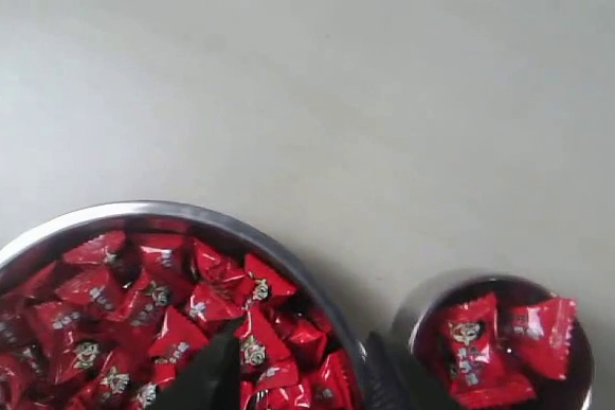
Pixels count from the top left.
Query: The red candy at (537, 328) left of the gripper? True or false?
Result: false
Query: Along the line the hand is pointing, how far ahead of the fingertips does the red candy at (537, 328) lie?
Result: 0.06 meters
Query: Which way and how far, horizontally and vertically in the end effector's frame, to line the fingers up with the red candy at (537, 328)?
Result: right 0.08 meters and down 0.03 meters
